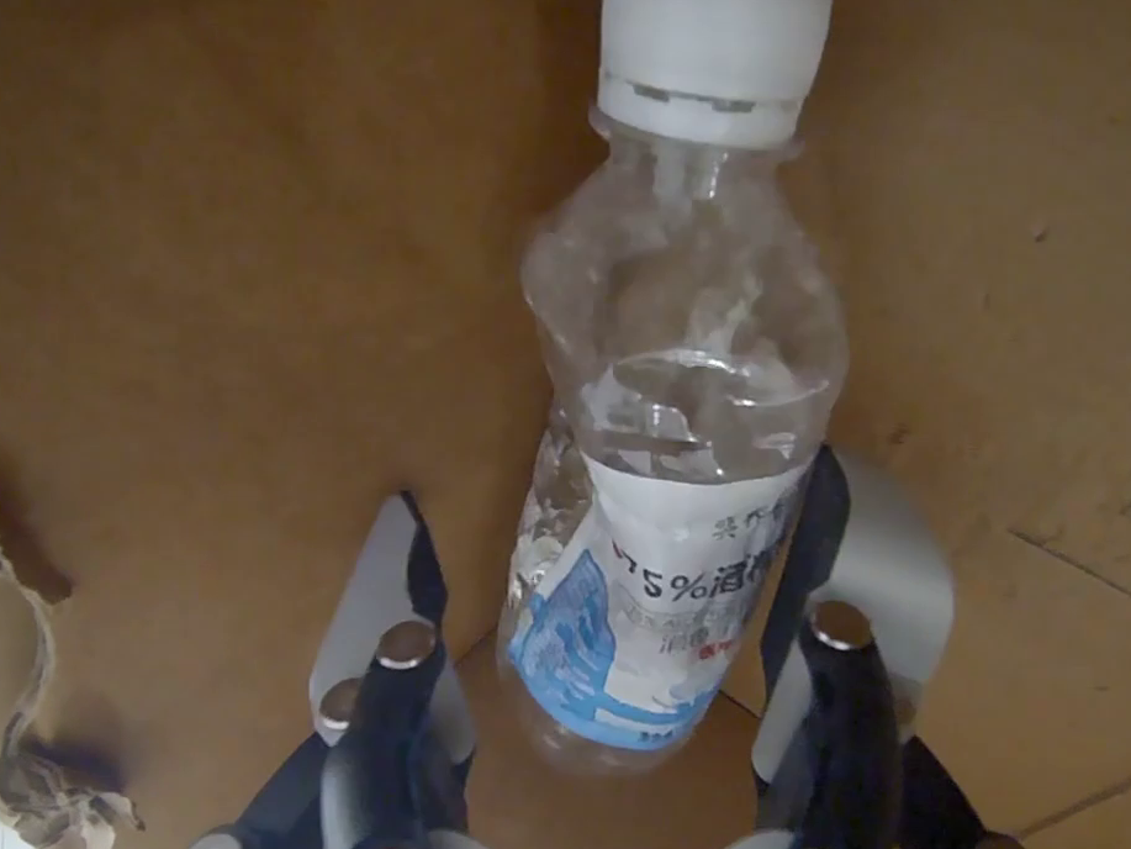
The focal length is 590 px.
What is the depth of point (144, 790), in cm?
11.1
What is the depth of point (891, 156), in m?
0.099
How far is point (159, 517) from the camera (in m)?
0.088
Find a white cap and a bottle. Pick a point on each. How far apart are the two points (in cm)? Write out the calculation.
White cap: at (715, 33), depth ≈ 6.7 cm
Bottle: at (682, 300), depth ≈ 8.1 cm
Difference across the image ≈ 2.9 cm
Depth difference = 8.1 - 6.7 = 1.4 cm
Distance = √(difference across the image² + depth difference²) = √(2.9² + 1.4²) = 3.2 cm
